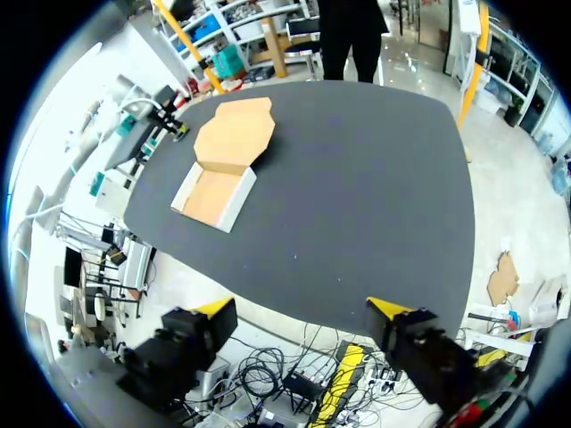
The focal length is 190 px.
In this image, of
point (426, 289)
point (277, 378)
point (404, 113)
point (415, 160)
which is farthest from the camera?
point (277, 378)

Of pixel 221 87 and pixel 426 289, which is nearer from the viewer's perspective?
pixel 426 289

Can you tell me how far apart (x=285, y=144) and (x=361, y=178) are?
0.205m

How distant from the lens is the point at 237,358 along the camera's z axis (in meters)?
0.892

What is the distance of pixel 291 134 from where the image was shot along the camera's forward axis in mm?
432

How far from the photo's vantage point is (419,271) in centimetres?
26.9

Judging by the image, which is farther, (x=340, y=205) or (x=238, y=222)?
(x=238, y=222)

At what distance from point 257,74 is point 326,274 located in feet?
9.550

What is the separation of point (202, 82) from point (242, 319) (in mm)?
3659

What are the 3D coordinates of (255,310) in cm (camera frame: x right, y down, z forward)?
(-25.0, 47.6, 100.3)

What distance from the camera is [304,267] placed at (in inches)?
12.62

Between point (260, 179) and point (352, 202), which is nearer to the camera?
point (352, 202)

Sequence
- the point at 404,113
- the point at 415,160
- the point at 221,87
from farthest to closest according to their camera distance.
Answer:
the point at 221,87 > the point at 404,113 > the point at 415,160

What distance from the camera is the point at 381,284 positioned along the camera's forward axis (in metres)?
0.280

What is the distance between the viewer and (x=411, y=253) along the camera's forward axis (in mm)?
282

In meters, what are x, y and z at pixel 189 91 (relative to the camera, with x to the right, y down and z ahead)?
(-2.054, -2.607, 2.349)

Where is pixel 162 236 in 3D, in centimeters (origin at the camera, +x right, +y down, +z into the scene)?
(-39.4, 2.1, 44.0)

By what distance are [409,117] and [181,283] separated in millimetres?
1703

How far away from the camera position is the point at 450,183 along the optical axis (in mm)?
298

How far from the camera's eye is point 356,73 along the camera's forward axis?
5.457 ft

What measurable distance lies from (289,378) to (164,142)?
1.368m

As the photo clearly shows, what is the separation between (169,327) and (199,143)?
20.33 inches

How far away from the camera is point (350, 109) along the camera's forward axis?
422 millimetres
